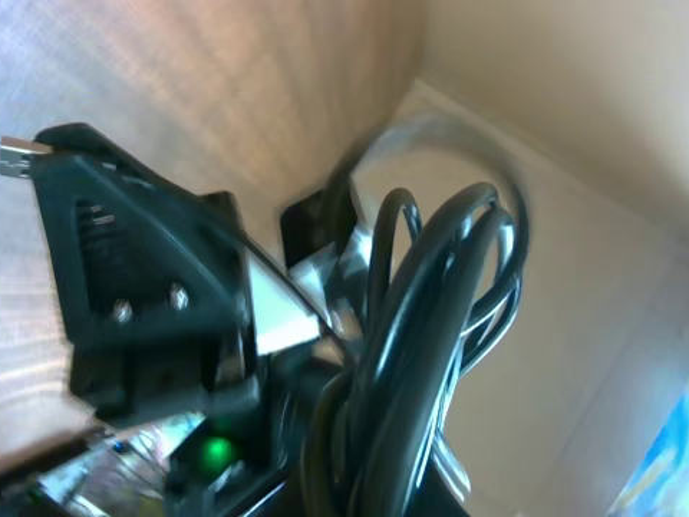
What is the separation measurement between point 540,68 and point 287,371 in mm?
653

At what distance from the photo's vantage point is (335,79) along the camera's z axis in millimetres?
569

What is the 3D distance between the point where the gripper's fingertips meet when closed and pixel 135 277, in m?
0.110

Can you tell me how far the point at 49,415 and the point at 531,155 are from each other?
2.886 feet

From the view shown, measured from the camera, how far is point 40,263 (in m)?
0.317

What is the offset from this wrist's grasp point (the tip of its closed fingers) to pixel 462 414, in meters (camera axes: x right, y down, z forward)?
(0.229, 0.272, 0.806)

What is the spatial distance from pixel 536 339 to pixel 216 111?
2.489ft

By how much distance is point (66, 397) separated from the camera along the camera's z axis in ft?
1.496

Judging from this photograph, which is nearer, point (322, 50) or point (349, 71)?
point (322, 50)

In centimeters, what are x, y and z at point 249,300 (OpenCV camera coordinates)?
(-3.7, 1.7, 18.6)

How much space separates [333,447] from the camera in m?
0.072

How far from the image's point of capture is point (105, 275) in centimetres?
16.5

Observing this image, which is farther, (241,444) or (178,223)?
(241,444)

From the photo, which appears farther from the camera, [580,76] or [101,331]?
[580,76]

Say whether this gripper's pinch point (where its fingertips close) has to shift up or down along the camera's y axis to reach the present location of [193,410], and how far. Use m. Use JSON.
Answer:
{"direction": "down", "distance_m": 0.025}

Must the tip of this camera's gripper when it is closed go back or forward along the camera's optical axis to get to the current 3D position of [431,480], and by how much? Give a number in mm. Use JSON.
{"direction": "back", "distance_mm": 33}

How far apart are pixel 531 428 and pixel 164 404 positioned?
883mm

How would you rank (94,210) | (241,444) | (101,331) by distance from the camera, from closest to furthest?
(94,210) → (101,331) → (241,444)

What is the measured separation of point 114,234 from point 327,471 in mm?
124

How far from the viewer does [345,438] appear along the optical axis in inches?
2.91

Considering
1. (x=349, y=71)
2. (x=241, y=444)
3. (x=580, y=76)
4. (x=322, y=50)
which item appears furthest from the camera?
(x=580, y=76)

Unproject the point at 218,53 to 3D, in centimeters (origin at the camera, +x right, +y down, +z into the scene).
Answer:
(-9.2, -15.1, 34.8)

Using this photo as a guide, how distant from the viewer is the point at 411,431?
7.1cm

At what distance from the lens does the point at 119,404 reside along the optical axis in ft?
0.584

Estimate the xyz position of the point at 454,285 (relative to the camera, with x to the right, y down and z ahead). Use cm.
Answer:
(2.0, 0.5, 8.5)

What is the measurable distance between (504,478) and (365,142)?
70.8cm

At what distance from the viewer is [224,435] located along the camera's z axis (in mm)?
269
